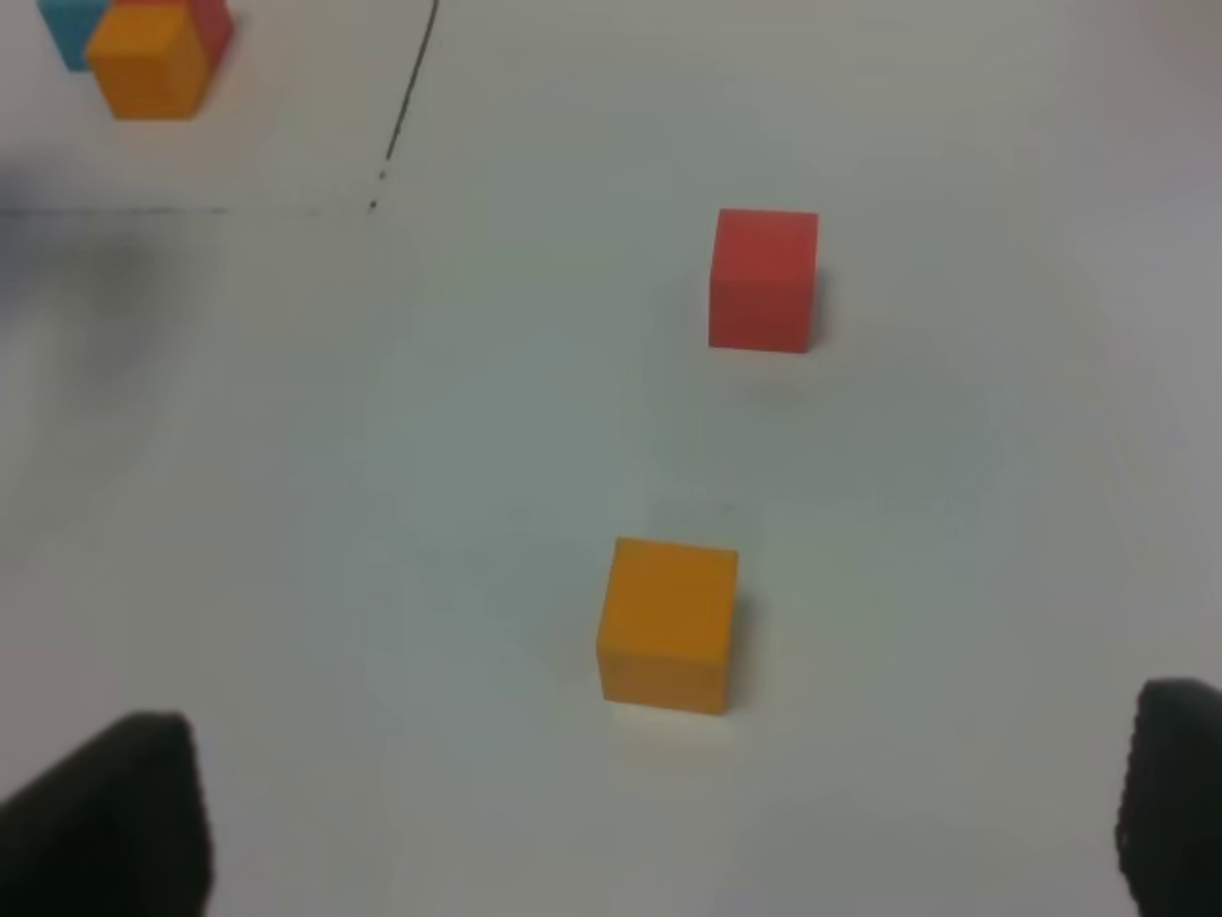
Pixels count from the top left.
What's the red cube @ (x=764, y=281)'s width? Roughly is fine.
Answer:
4 cm, roughly.
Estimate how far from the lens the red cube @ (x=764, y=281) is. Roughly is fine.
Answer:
44 cm.
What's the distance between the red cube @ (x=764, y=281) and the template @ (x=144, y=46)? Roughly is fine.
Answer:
I'd say 31 cm.
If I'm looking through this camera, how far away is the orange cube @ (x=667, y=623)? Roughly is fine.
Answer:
About 36 cm from the camera.
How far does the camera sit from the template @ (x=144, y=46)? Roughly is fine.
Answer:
I'd say 54 cm.
